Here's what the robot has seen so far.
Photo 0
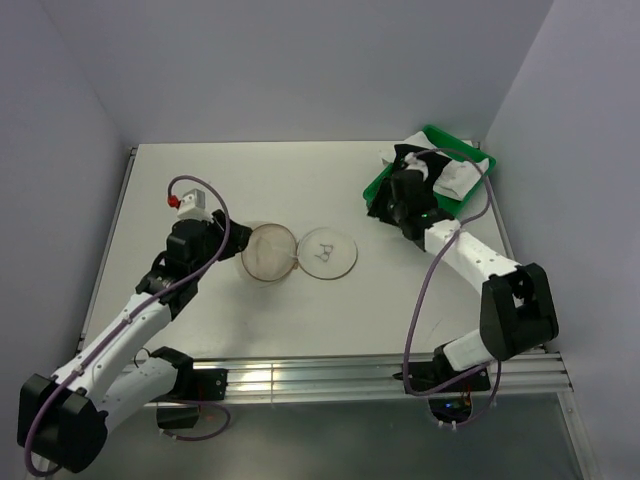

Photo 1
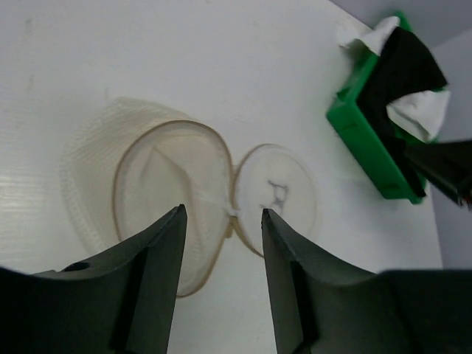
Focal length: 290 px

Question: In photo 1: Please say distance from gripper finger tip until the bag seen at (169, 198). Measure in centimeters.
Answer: 18

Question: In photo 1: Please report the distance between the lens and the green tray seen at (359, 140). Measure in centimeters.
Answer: 49

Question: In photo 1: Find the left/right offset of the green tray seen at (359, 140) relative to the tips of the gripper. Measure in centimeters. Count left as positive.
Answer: -21

